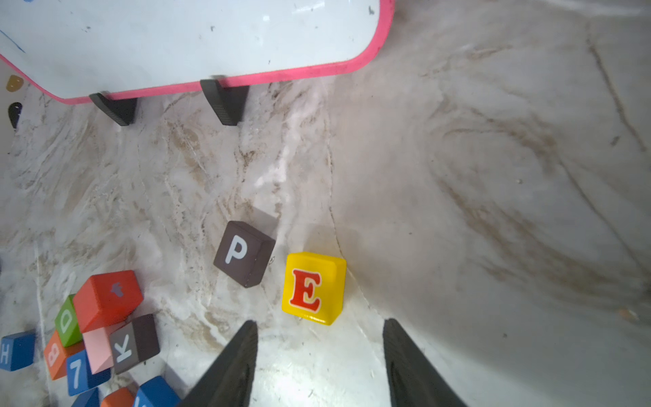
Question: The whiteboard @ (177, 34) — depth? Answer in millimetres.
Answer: around 137 mm

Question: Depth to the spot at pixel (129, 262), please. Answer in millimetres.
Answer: around 202 mm

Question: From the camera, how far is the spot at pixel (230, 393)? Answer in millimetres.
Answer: around 69 mm

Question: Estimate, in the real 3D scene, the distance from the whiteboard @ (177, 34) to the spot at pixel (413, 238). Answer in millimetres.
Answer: around 175 mm

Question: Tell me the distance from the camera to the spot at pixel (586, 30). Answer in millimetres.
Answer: around 102 mm

